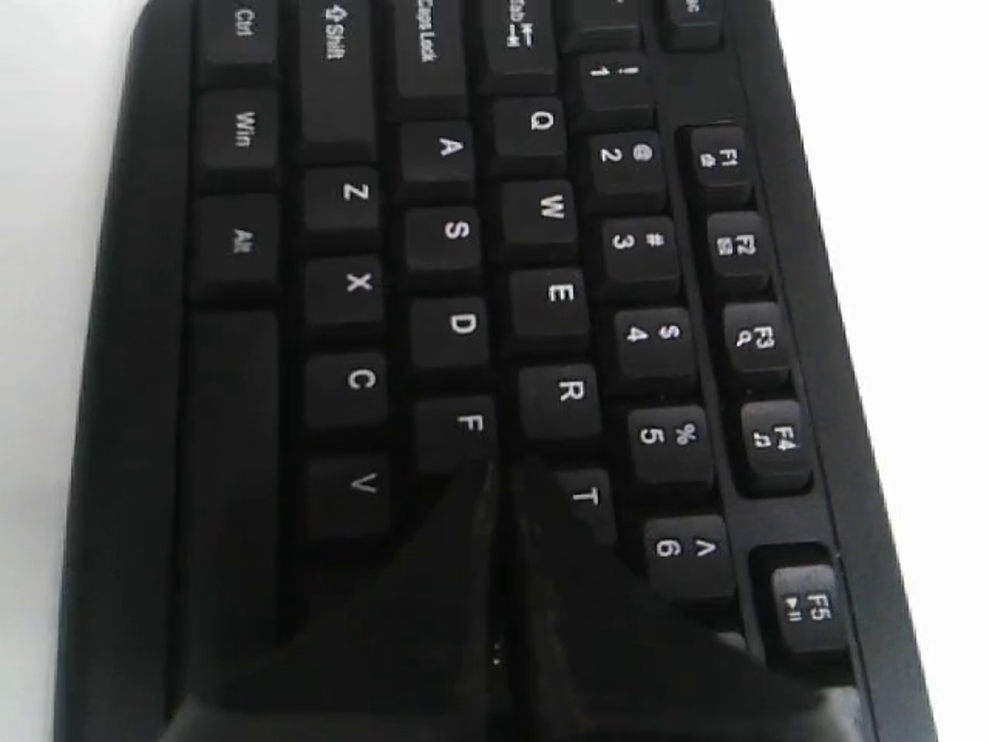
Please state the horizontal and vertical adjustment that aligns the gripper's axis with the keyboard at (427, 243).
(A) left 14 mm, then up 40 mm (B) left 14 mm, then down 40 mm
(A) left 14 mm, then up 40 mm
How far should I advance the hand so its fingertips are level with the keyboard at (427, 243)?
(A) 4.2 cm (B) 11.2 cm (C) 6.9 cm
(A) 4.2 cm
